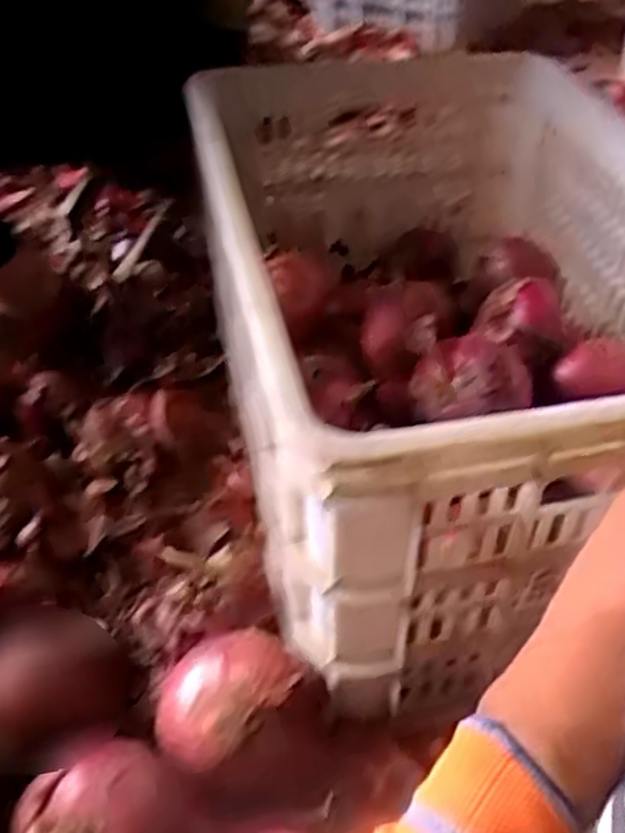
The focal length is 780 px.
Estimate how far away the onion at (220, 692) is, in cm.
50.4
